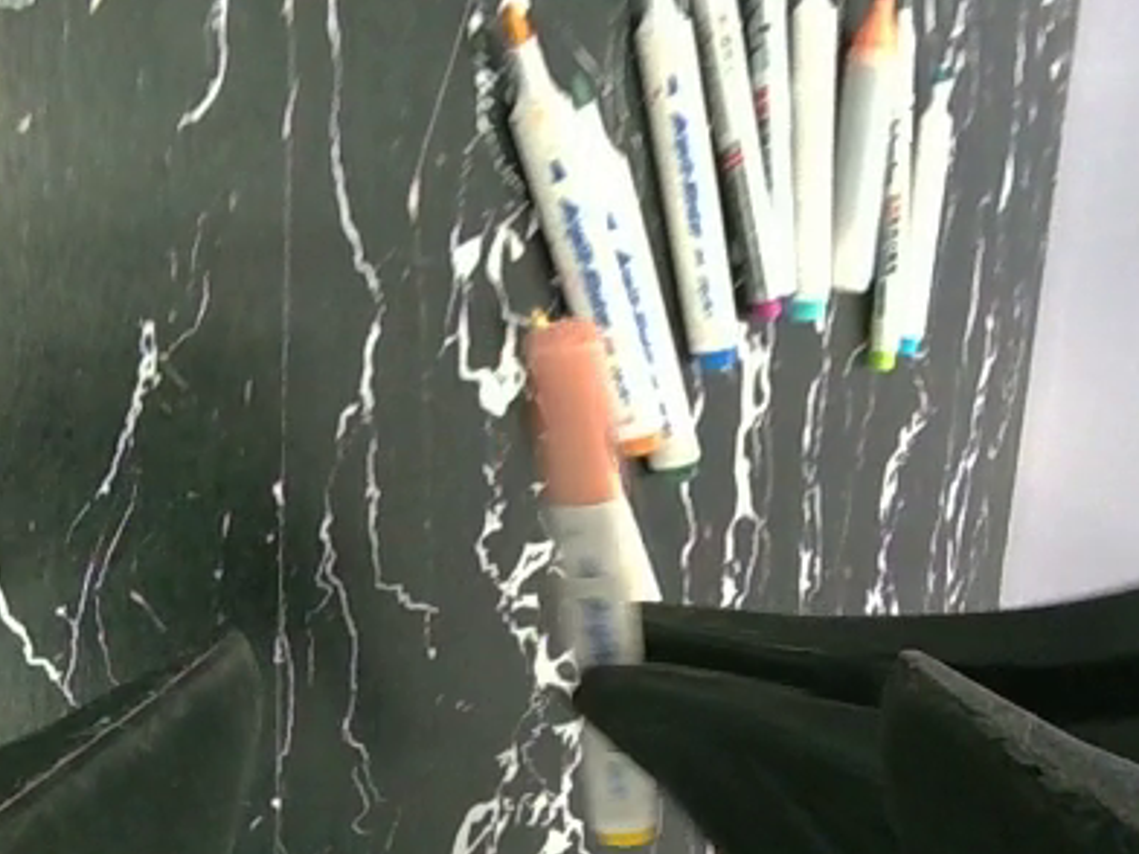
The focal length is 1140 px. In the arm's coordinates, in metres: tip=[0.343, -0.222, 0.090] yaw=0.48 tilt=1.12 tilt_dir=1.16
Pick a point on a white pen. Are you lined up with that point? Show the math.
White pen: at (663, 39)
Where the gripper would land, going straight down: (185, 579)
Gap right in the picture ≈ 0.140 m
Gap up in the picture ≈ 0.097 m
Picture right, in the arm's axes = (cos(yaw), sin(yaw)) = (cos(0.48), sin(0.48)) = (0.887, 0.462)
Picture up, in the arm's axes = (-sin(yaw), cos(yaw)) = (-0.462, 0.887)
Move = gap right · picture right + gap up · picture up = 0.140 · (0.887, 0.462) + 0.097 · (-0.462, 0.887) = (0.079, 0.151) m
Goal = tip + move = (0.343, -0.222) + (0.079, 0.151) = (0.422, -0.071) m
Distance to move = √(0.079² + 0.151²) = 0.170 m
Lined up (within 0.02 m)? 0.170 ≥ 0.02, so no
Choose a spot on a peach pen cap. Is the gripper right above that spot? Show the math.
Peach pen cap: at (568, 358)
Where the gripper would land, going straight down: (185, 579)
Gap right in the picture ≈ 0.037 m
Gap up in the picture ≈ 0.035 m
Picture right, in the arm's axes = (cos(yaw), sin(yaw)) = (cos(0.48), sin(0.48)) = (0.887, 0.462)
Picture up, in the arm's axes = (-sin(yaw), cos(yaw)) = (-0.462, 0.887)
Move = gap right · picture right + gap up · picture up = 0.037 · (0.887, 0.462) + 0.035 · (-0.462, 0.887) = (0.017, 0.048) m
Goal = tip + move = (0.343, -0.222) + (0.017, 0.048) = (0.360, -0.174) m
Distance to move = √(0.017² + 0.048²) = 0.051 m
Lined up (within 0.02 m)? 0.051 ≥ 0.02, so no
